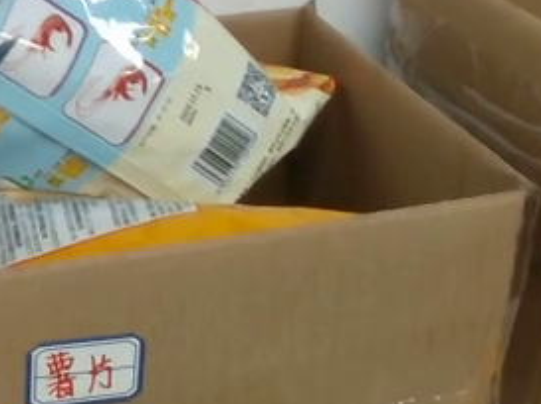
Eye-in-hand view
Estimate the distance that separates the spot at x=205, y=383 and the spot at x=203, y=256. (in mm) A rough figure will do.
48 mm.
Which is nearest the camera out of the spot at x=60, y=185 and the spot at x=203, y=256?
The spot at x=203, y=256.
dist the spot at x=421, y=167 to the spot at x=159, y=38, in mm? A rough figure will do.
117 mm.
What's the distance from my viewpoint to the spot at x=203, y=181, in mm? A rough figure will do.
496 mm.
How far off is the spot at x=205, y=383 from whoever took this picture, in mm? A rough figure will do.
393 mm.
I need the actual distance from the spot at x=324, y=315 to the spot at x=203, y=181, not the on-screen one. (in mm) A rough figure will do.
116 mm.
